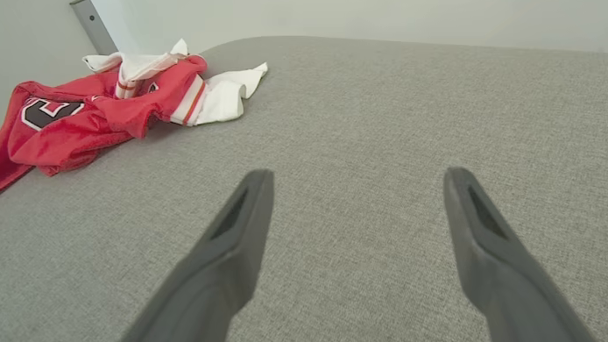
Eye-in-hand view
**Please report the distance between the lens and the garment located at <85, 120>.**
38.3 cm.

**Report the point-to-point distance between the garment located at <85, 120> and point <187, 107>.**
9.3 cm.

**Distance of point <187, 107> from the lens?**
35.7 cm.

